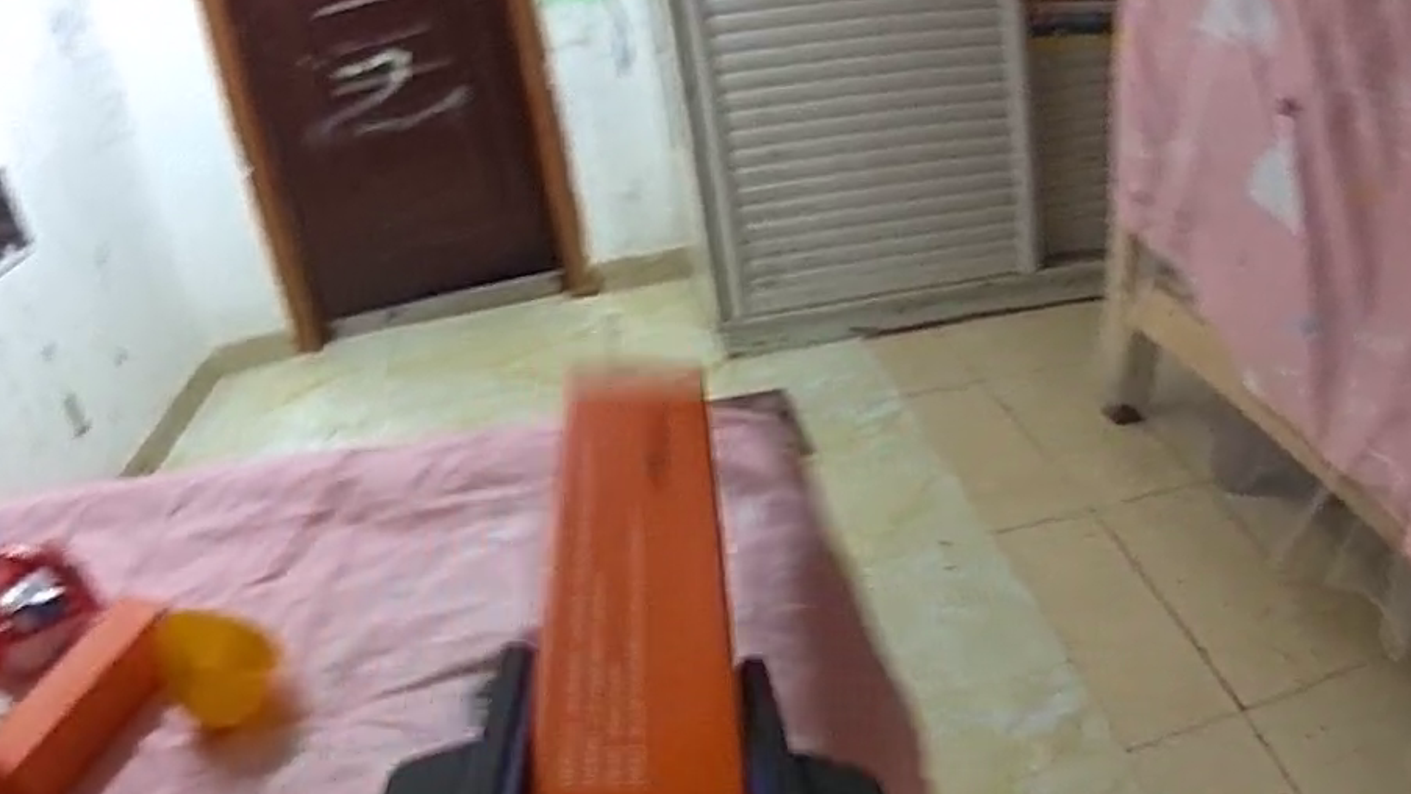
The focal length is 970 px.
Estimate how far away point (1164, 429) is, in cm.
162.2
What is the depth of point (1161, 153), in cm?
135.3
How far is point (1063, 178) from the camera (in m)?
2.063
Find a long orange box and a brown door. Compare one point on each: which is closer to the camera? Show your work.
Long orange box: pixel (636, 602), depth ~ 11.6 cm
Brown door: pixel (363, 8), depth ~ 238.6 cm
Compare the depths: 11.6 < 238.6
Closer to the camera: long orange box
